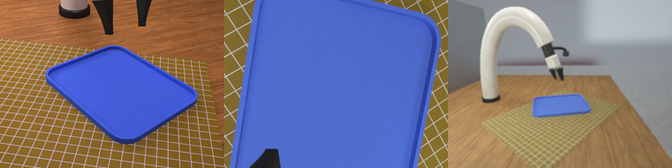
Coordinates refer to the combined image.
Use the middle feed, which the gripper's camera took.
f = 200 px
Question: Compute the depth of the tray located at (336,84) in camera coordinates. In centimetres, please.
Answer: Approx. 22.2 centimetres

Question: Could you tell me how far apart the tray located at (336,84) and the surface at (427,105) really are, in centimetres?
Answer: Approx. 11.0 centimetres

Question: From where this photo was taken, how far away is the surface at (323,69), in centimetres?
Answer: Approx. 21.8 centimetres

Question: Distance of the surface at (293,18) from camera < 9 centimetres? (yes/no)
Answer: No

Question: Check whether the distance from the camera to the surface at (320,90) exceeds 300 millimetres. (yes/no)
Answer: No

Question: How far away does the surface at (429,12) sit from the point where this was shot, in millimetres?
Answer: Approx. 238 millimetres

